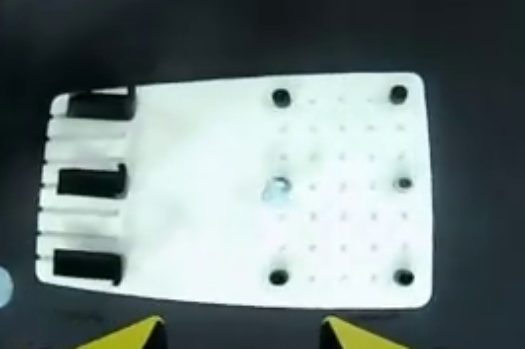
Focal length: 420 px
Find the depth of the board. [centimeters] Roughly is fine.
It's roughly 26 cm from the lens.
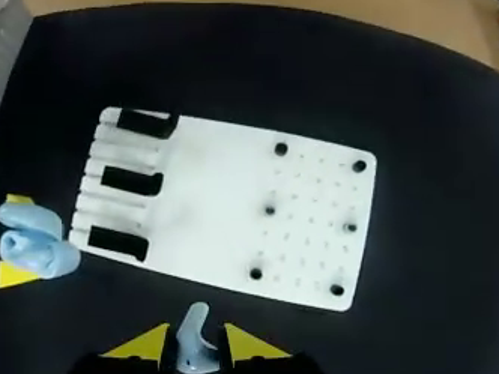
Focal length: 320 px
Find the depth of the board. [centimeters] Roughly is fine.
It's roughly 30 cm from the lens.
